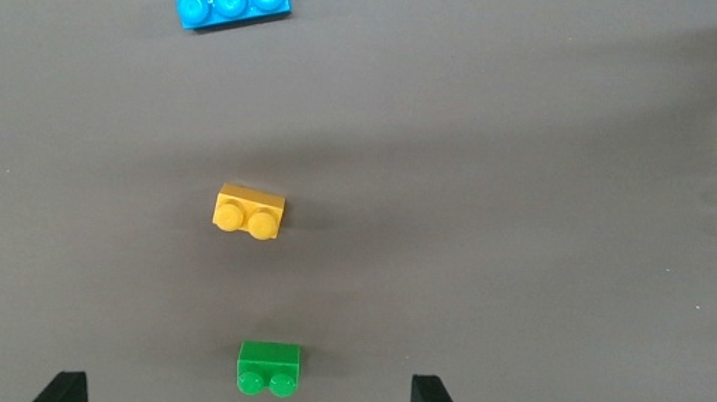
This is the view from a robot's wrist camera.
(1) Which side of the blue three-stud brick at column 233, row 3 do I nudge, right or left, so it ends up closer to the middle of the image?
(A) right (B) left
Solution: B
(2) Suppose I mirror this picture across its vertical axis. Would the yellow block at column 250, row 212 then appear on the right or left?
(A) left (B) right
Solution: B
